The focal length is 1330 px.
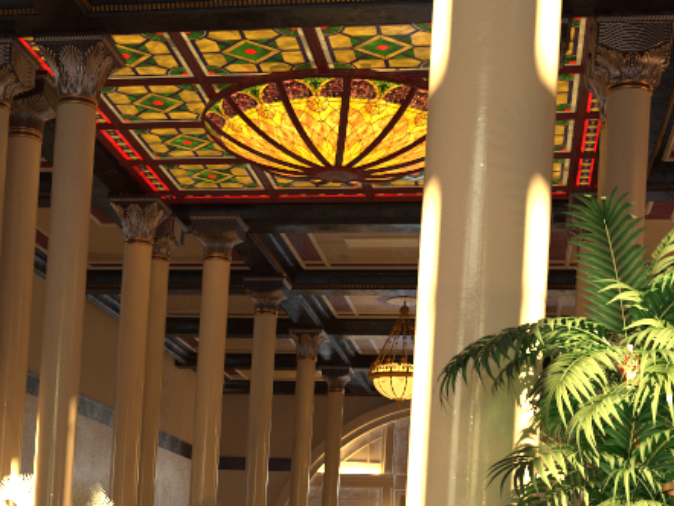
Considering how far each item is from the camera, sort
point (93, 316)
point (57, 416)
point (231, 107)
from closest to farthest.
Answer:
1. point (57, 416)
2. point (231, 107)
3. point (93, 316)

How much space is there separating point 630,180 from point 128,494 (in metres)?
7.72

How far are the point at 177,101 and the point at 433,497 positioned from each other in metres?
11.5

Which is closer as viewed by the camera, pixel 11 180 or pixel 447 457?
pixel 447 457

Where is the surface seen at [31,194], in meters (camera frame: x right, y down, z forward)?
(-2.95, -0.55, 13.00)

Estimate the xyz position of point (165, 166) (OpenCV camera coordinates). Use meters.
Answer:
(-2.12, -1.02, 16.69)

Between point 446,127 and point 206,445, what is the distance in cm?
1363

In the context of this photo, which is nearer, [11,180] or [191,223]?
[11,180]

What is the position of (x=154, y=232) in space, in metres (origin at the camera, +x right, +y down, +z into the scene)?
(-2.31, -0.25, 17.09)

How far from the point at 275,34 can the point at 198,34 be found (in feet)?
2.32

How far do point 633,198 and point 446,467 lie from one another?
8106 mm

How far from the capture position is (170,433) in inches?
1148

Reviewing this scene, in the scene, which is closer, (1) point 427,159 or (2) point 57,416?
(1) point 427,159

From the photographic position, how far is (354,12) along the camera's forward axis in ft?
38.2

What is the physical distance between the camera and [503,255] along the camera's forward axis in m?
3.60

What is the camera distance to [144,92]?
14313 millimetres

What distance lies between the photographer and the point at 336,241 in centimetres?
1994

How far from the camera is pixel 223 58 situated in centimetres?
1341

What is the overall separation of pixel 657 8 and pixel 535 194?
817cm

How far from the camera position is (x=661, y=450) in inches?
115

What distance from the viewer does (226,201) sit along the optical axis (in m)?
17.9

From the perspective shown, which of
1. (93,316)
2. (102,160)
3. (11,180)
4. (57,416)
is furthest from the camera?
(93,316)

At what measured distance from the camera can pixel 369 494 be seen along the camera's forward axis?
32610 millimetres
